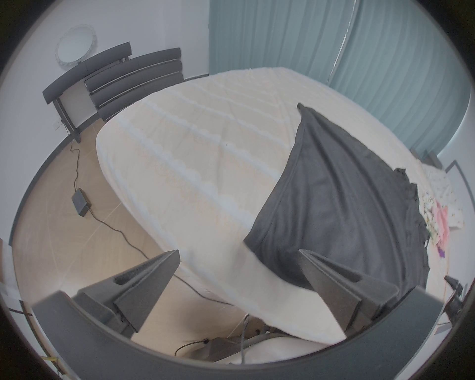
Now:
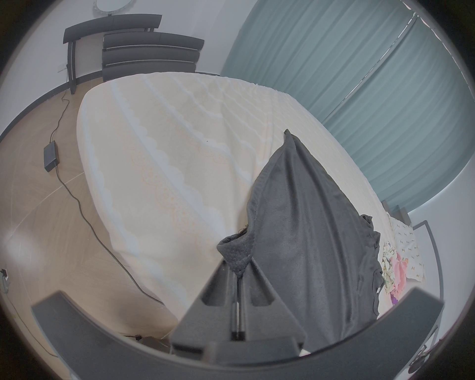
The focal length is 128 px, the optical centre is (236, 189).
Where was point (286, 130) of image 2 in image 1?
[299, 104]
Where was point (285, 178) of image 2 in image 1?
[315, 151]
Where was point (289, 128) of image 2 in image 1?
[300, 100]
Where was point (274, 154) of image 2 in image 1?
[297, 132]
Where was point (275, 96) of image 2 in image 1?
[272, 74]
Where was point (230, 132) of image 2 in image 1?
[249, 124]
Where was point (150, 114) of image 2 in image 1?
[169, 132]
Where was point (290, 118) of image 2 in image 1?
[296, 91]
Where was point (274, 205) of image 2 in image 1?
[315, 181]
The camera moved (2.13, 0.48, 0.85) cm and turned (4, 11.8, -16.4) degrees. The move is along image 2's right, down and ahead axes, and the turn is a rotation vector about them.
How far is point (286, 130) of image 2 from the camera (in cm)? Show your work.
Match in image 1: (299, 104)
Lens distortion: too large to triangulate
Depth ≈ 34.7 cm
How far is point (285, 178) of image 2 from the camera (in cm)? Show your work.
Match in image 1: (315, 151)
Lens distortion: too large to triangulate
Depth ≈ 23.2 cm
